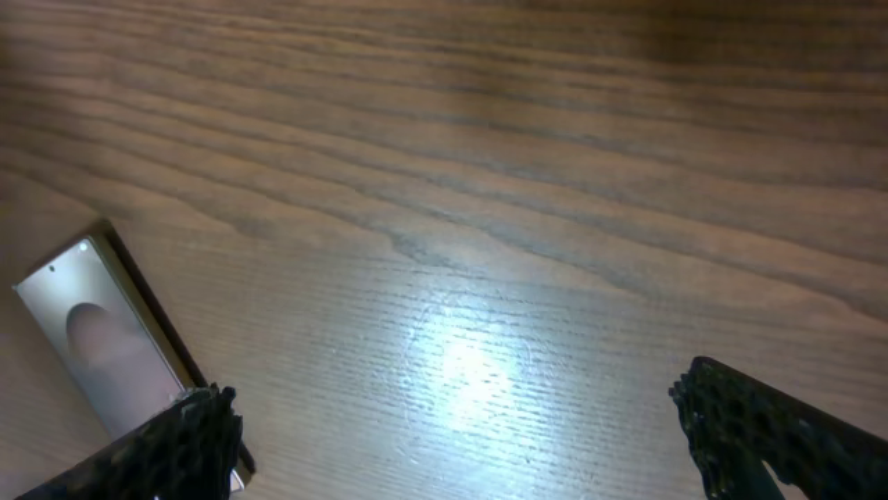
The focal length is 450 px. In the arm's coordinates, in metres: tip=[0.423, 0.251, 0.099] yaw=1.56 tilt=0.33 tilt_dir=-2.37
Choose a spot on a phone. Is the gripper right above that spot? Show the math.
Phone: pixel (88, 297)
Spot straight below the gripper: (498, 282)
Offset right in the image ≈ -0.219 m
Offset up in the image ≈ -0.021 m
Image right, in the arm's axes = (cos(yaw), sin(yaw)) = (cos(1.56), sin(1.56)) = (0.011, 1.000)
Image up, in the arm's axes = (-sin(yaw), cos(yaw)) = (-1.000, 0.011)
Move = offset right × image right + offset up × image up = -0.219 × (0.011, 1.000) + (-0.021) × (-1.000, 0.011) = (0.019, -0.219) m
New position = tip + move = (0.423, 0.251) + (0.019, -0.219) = (0.442, 0.032) m
Length of the move = √(0.019² + (-0.219)²) = 0.220 m
Lined up (within 0.02 m)? 0.220 ≥ 0.02, so no
